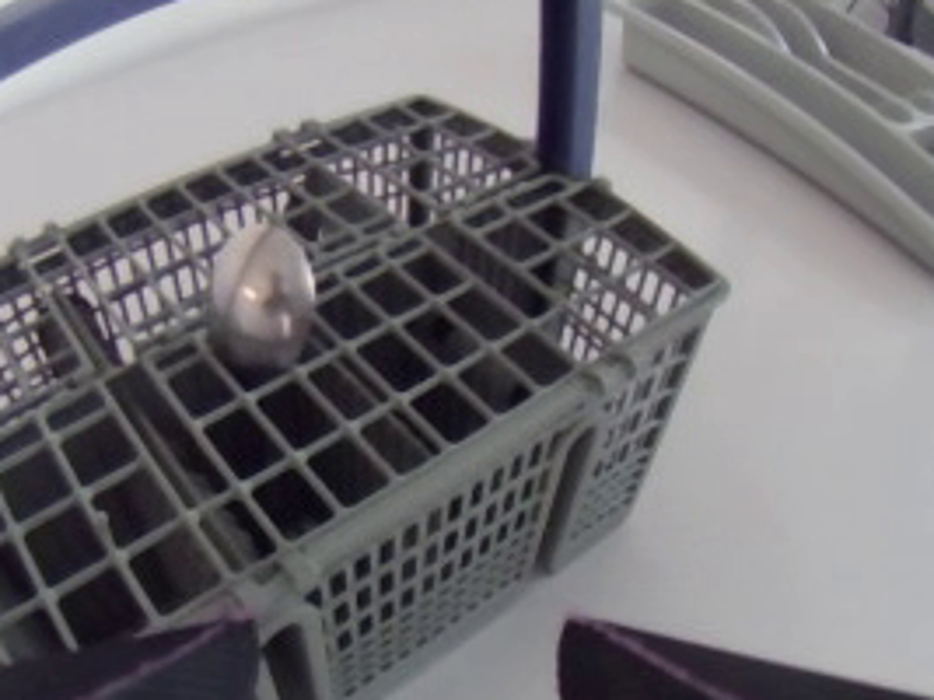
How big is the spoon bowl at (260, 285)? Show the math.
Real size ~ 3.4 cm
Edge pixels: (252, 366), (276, 221)
Size in the image = sqrt((276 - 252)**2 + (366 - 221)**2) = 147 px
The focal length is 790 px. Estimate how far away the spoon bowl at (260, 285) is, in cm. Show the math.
Depth = focal length * real size / size in the image = 790 * 3.4 / 147 = 18.3 cm
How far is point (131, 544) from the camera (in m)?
0.162
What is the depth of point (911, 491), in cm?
31.7
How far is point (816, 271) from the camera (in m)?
0.420
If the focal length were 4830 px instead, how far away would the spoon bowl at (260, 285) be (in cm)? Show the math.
Depth = focal length * real size / size in the image = 4830 * 3.4 / 147 = 111.7 cm
